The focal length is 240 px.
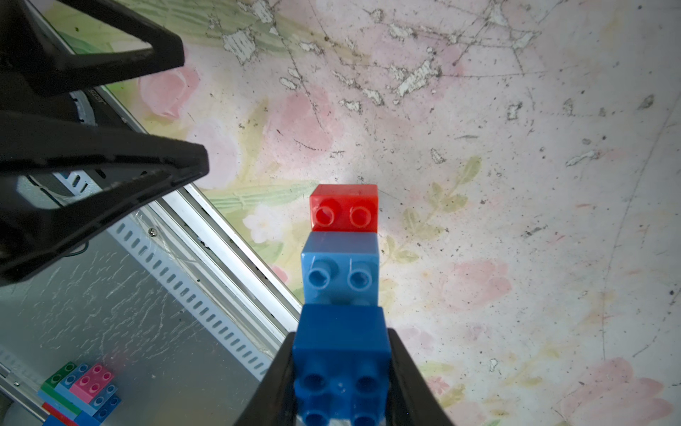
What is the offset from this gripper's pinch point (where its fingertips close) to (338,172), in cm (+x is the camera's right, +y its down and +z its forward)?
(0.0, -8.2, 12.8)

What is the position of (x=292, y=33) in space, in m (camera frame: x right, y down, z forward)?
(-0.036, -0.131, 0.192)

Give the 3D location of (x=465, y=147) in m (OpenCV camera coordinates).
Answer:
(0.107, -0.048, 0.201)

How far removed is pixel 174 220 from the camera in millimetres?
267

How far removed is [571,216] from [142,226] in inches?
16.89

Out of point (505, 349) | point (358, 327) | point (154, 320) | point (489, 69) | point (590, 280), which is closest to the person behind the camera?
point (358, 327)

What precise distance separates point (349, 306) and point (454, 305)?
20.7 cm

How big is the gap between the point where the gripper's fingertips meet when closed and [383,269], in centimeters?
16.2

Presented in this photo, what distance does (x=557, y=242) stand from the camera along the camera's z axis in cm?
21.5

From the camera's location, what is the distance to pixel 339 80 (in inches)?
7.78

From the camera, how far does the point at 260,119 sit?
21.7cm

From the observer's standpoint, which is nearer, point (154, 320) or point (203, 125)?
point (203, 125)

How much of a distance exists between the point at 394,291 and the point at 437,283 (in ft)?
0.146

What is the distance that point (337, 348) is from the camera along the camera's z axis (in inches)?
3.01

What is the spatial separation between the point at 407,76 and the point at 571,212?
178 millimetres

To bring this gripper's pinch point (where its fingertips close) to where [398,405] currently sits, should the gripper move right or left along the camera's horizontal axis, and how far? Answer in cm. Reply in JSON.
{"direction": "right", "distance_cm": 1.7}

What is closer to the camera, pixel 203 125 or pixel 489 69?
pixel 489 69

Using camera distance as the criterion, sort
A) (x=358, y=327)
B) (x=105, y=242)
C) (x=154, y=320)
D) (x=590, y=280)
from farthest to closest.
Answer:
(x=154, y=320) → (x=105, y=242) → (x=590, y=280) → (x=358, y=327)

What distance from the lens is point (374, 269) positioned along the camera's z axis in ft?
0.310

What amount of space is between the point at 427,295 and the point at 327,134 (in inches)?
7.23

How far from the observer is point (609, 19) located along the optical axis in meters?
0.162

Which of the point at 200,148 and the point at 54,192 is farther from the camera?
the point at 54,192

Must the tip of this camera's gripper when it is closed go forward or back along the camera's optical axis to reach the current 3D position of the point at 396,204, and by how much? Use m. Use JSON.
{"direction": "forward", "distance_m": 0.130}

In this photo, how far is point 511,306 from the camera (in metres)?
0.242

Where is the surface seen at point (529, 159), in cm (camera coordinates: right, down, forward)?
(15.8, -3.8, 19.6)

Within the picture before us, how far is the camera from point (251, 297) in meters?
0.288

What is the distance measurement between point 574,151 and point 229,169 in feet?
0.983
